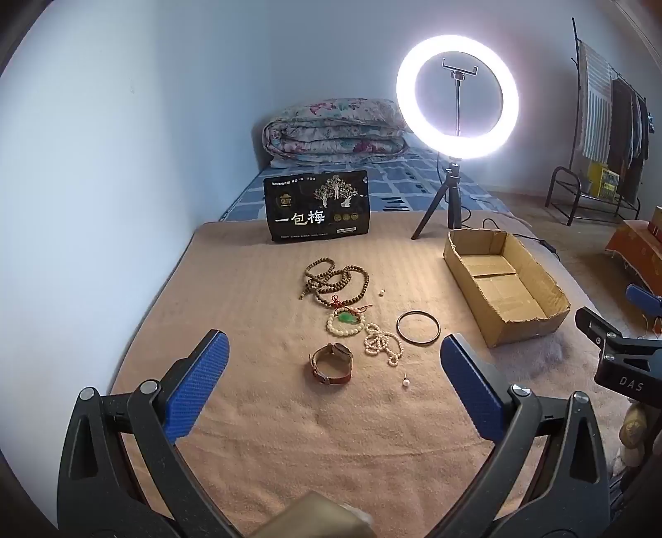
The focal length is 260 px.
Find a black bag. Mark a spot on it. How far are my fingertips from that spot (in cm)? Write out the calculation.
Where the fingertips would meet: pixel (331, 327), depth ~ 13.1 cm
Black bag: pixel (329, 204), depth ~ 56.3 cm
Forward = object depth - fingertip depth = 56.3 - 13.1 = 43.2 cm
Right of the fingertips ~ -0.5 cm
Down from the fingertips ~ -16.2 cm
Straight-line distance = sqrt(forward**2 + right**2 + down**2) = sqrt(43.2**2 + (-0.5)**2 + (-16.2)**2) = 46.1 cm
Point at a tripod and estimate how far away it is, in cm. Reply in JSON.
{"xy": [449, 186], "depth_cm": 49.0}
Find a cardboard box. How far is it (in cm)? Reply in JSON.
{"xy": [513, 297], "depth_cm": 38.7}
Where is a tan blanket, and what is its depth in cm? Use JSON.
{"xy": [384, 449], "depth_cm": 22.8}
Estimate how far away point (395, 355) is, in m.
0.33
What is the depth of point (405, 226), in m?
0.63
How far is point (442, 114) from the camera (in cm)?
40.2
